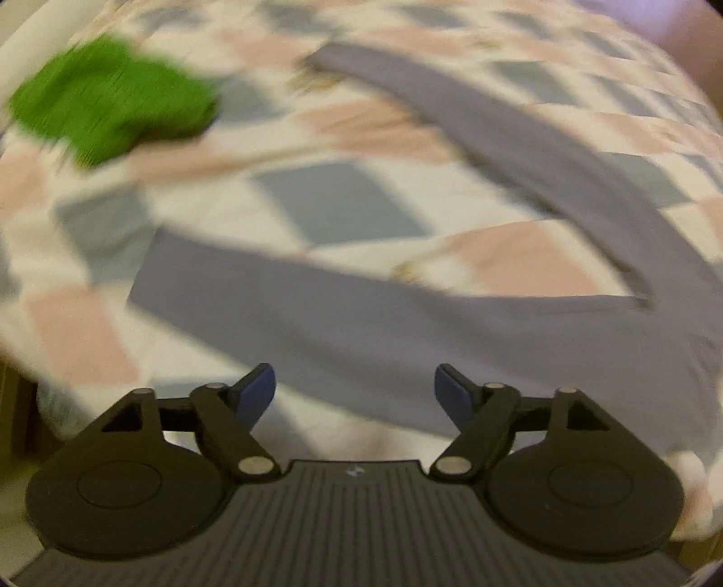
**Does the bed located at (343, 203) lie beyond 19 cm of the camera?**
yep

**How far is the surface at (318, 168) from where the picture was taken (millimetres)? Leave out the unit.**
381

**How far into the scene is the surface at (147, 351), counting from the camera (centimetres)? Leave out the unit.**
31.3

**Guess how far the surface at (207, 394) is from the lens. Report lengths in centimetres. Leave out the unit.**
9.2

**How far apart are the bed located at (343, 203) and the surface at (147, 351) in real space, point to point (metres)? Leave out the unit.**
0.272

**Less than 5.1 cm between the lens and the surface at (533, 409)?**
nope

